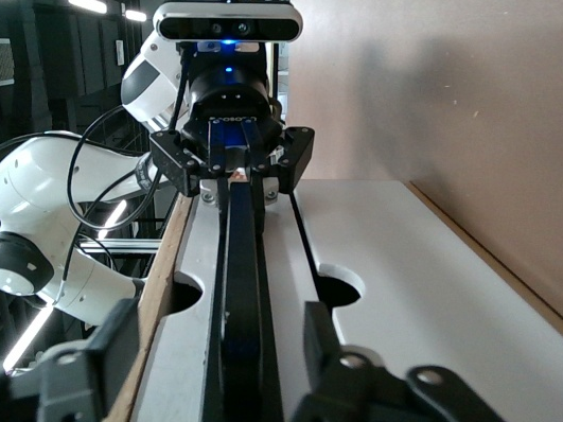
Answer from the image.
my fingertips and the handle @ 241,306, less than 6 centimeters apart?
Yes
